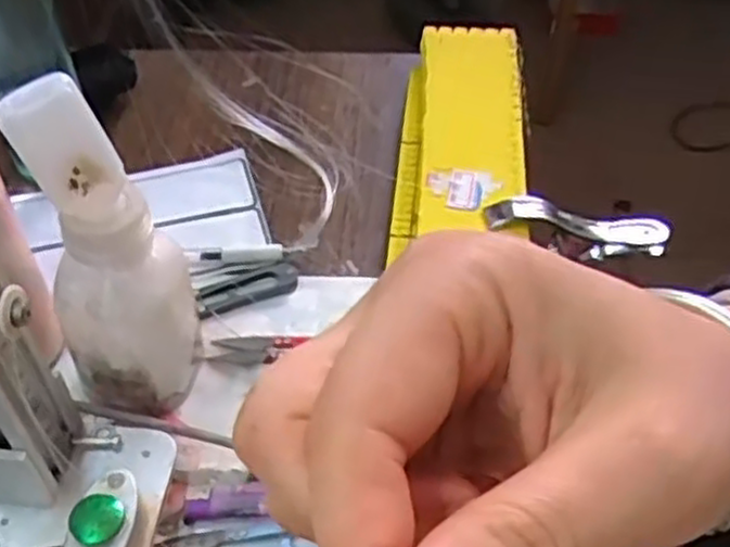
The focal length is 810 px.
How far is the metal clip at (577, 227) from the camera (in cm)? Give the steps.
Edge pixels: (482, 214), (667, 248)
True span: about 11.4 cm
Apparent span = sqrt((667 - 482)^2 + (248 - 214)^2) = 188 px
Distance = focal length * true span / apparent span = 810 * 11.4 / 188 = 49.1 cm
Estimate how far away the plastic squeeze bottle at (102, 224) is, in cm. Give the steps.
Edge pixels: (55, 73), (160, 416)
True span: about 16.6 cm
Apparent span = sqrt((160 - 55)^2 + (416 - 73)^2) = 359 px
Distance = focal length * true span / apparent span = 810 * 16.6 / 359 = 37.5 cm
